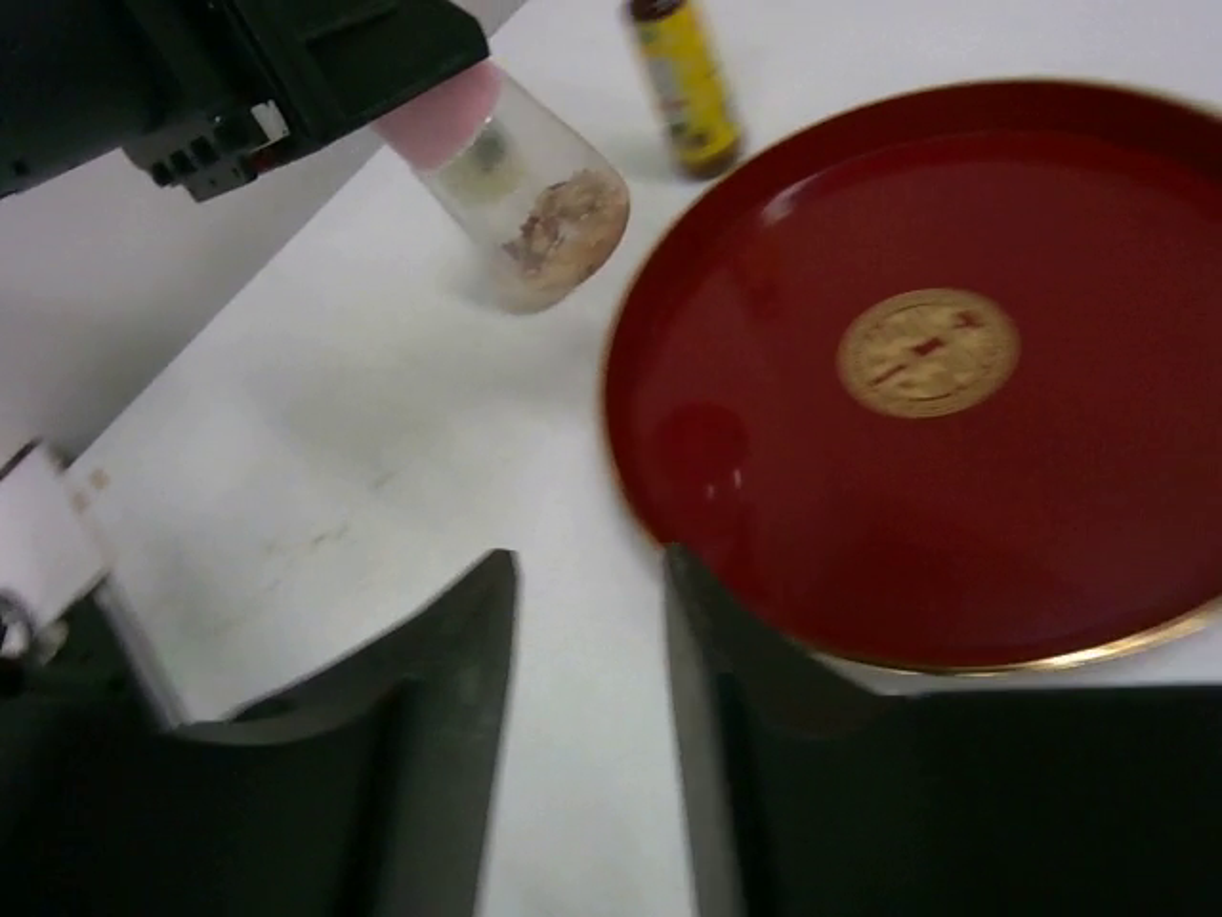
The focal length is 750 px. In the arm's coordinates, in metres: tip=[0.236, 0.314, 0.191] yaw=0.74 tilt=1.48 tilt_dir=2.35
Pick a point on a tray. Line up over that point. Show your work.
Tray: pixel (993, 518)
Where the gripper would land: (771, 753)
Offset right in the picture ≈ 0.097 m
Offset up in the picture ≈ 0.075 m
Picture right, in the arm's axes = (cos(yaw), sin(yaw)) = (cos(0.74), sin(0.74)) = (0.738, 0.674)
Picture up, in the arm's axes = (-sin(yaw), cos(yaw)) = (-0.674, 0.738)
Move = offset right * picture right + offset up * picture up = 0.097 * (0.738, 0.674) + 0.075 * (-0.674, 0.738) = (0.021, 0.121) m
Target = tip + move = (0.236, 0.314) + (0.021, 0.121) = (0.257, 0.435) m
Distance to move = sqrt(0.021^2 + 0.121^2) = 0.123 m
Already lined up (within 0.02 m)? 0.123 >= 0.02, so no
